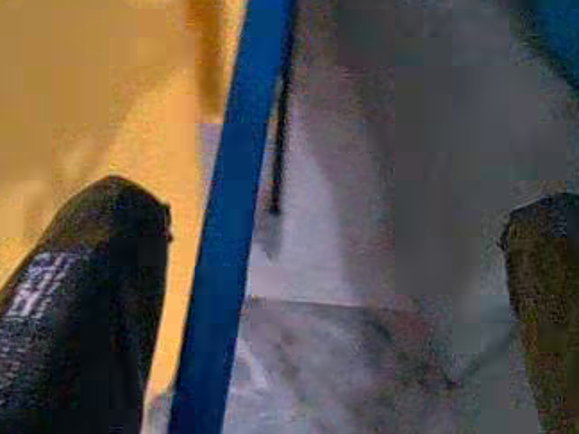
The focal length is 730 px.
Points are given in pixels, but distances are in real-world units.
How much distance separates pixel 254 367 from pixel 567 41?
1.602 ft

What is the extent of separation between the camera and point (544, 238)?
0.291 ft

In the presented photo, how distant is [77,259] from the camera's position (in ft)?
0.244

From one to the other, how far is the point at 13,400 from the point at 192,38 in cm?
29.3

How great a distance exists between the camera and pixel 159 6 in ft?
0.968

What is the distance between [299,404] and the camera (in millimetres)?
789

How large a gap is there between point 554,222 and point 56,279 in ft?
0.193

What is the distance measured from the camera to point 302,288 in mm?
853

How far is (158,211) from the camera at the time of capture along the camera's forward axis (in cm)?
9.5

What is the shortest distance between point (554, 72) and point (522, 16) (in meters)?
0.057

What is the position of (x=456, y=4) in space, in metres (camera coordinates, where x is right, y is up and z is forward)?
(0.139, 0.175, 0.584)

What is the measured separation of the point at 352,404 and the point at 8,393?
0.764 metres

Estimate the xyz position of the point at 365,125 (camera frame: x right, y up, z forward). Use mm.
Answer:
(104, 122, 956)

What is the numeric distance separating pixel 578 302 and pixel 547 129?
44.2 cm

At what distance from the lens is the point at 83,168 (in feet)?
1.018

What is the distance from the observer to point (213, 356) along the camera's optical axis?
0.346 ft

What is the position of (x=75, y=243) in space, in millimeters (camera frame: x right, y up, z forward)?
(-23, -3, 78)

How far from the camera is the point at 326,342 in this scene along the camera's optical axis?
0.825 m
